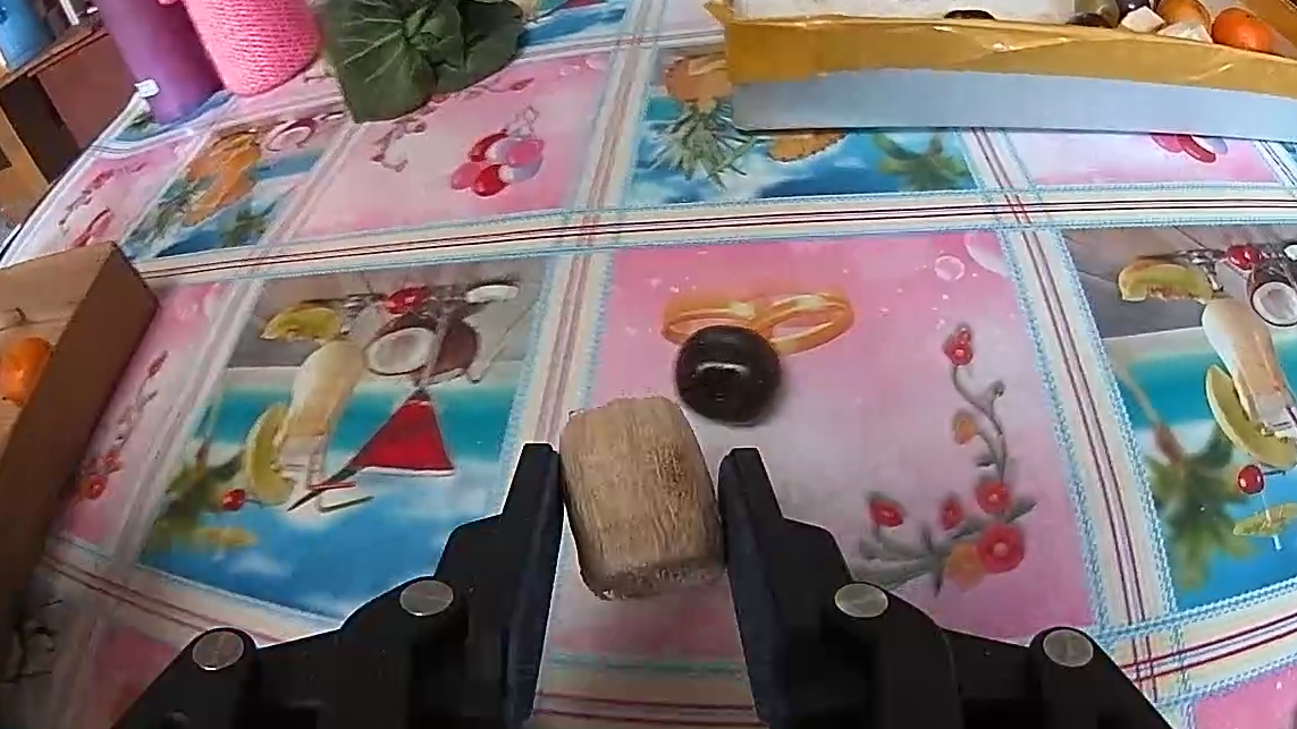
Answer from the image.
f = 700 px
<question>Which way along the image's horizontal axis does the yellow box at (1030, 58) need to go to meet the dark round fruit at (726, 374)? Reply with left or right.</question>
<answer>Left.</answer>
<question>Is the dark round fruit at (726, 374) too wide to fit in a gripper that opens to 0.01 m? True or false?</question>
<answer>True.</answer>
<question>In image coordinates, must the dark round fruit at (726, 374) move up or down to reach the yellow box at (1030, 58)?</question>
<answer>Up.</answer>
